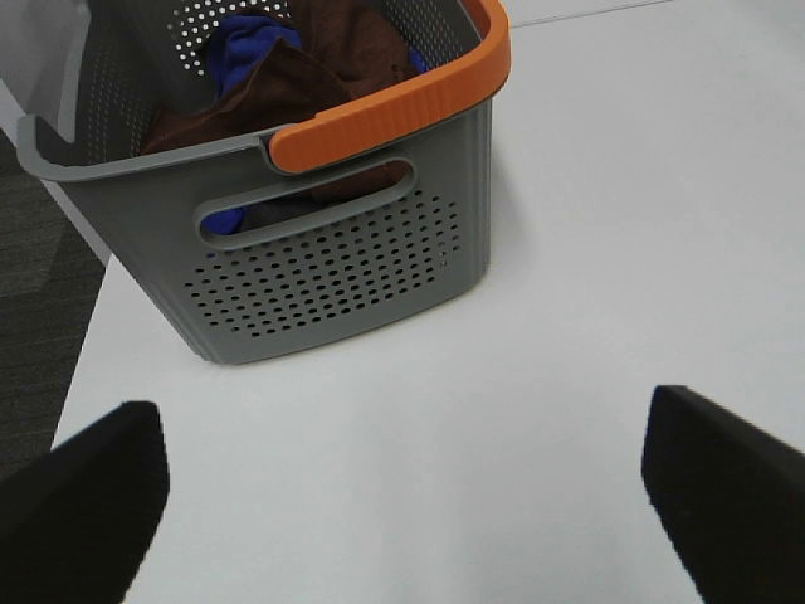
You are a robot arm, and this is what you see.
Say the depth of the towel at (x=308, y=69). Report lengths in centimetres. Tell me briefly. The towel at (x=308, y=69) is at a depth of 48.0 centimeters.
Does pointing the jaws straight at the towel at (x=308, y=69) require an upward or a downward shift in the gripper camera image? Answer in a sentence. Judging by the wrist camera, the tool tip reaches alignment with the towel at (x=308, y=69) by moving up.
Give the along-axis distance from the fingertip plane to the grey basket at (x=328, y=269). Report lengths in centimetres. Answer in a sentence. Along the tool axis, the grey basket at (x=328, y=269) sits beyond the tool tip by 25.5 centimeters.
By how much, and which way, is the grey basket at (x=328, y=269) off to the side of the gripper in centimetres? Answer in a sentence. With respect to the gripper tips, the lateral displacement of the grey basket at (x=328, y=269) is 4.0 centimeters to the left.
Would the gripper have to move left or right to meet the towel at (x=308, y=69)? Tell me briefly. The towel at (x=308, y=69) lies to the gripper's left.
